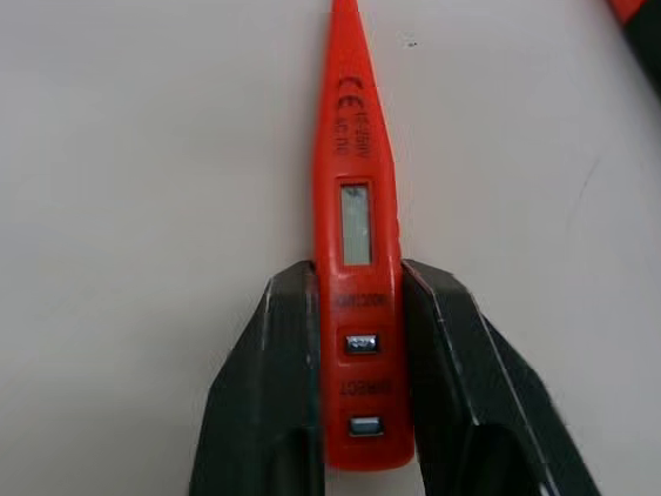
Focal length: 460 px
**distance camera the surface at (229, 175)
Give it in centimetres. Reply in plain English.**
From the viewpoint of this photo, the surface at (229, 175) is 10.8 centimetres away.

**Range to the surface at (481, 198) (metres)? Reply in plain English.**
Seen from the camera, the surface at (481, 198) lies at a depth of 0.107 metres.

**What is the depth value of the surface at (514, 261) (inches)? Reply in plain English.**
The camera is separated from the surface at (514, 261) by 4.1 inches.

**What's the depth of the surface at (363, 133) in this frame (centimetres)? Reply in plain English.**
The surface at (363, 133) has a depth from the camera of 9.9 centimetres.

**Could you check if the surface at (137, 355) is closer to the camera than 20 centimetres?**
yes

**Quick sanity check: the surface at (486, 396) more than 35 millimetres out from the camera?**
yes

